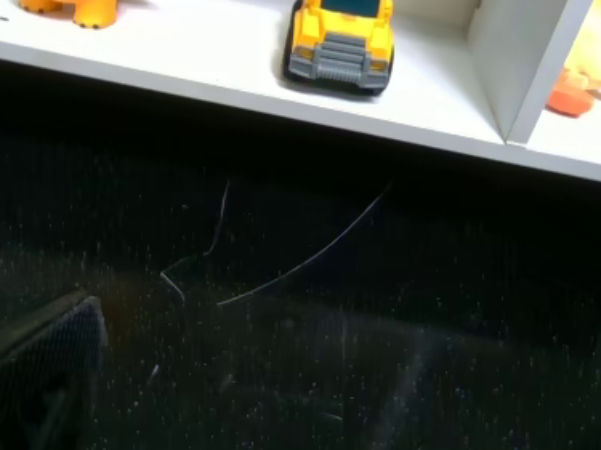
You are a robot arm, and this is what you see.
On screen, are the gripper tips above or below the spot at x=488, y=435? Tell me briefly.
The gripper tips appear above the spot at x=488, y=435 in the 2D image.
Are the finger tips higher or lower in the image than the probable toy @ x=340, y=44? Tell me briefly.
The finger tips are lower in the image.
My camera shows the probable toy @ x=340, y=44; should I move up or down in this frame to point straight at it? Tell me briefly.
Direction: up.
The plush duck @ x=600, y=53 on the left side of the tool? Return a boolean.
false
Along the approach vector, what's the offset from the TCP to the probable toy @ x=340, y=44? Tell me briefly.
Approx. 217mm.
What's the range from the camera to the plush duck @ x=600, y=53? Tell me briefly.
Depth: 351mm.
